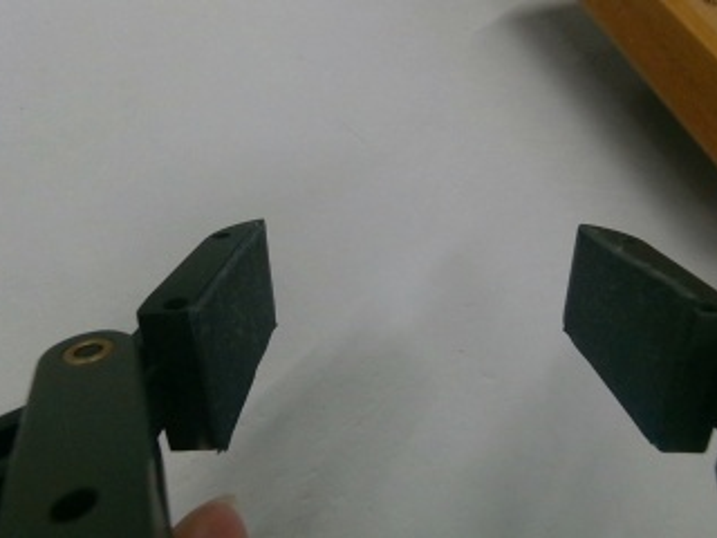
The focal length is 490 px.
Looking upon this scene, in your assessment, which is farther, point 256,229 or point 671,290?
point 256,229

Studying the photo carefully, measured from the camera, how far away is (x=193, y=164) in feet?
0.55

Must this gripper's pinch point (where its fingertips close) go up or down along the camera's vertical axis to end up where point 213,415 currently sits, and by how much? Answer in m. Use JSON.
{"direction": "down", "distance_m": 0.027}

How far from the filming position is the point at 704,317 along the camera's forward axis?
0.07 metres

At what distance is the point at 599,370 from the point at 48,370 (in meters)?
0.09

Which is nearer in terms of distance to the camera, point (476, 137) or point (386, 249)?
point (386, 249)

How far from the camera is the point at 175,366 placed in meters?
0.07

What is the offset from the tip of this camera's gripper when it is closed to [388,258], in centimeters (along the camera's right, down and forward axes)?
(-0.2, 0.1, 4.4)

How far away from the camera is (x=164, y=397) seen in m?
0.07

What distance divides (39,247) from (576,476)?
0.537 ft

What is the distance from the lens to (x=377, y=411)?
12.7 centimetres

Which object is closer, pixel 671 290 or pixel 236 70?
pixel 671 290

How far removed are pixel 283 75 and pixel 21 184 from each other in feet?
0.32

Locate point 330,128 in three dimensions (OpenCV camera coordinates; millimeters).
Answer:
(-10, -52, 180)

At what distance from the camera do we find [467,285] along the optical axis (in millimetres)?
147

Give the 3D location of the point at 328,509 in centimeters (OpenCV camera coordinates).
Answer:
(-0.7, 5.7, 11.4)

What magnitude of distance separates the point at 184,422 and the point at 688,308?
77 millimetres

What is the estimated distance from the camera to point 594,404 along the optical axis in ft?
0.42

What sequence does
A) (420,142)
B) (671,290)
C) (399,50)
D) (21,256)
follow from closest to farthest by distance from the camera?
(671,290) → (21,256) → (420,142) → (399,50)

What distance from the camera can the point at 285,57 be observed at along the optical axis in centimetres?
20.0

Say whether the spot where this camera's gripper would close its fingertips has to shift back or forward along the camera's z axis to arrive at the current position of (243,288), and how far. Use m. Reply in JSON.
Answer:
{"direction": "back", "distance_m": 0.018}

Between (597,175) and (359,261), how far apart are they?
0.313 ft

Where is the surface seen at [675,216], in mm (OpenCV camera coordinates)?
(112, -19, 164)

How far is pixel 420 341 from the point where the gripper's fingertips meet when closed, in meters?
0.04

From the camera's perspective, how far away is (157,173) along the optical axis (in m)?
0.17

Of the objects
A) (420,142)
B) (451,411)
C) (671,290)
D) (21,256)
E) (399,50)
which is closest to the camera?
(671,290)

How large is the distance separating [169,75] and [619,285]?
0.18 meters
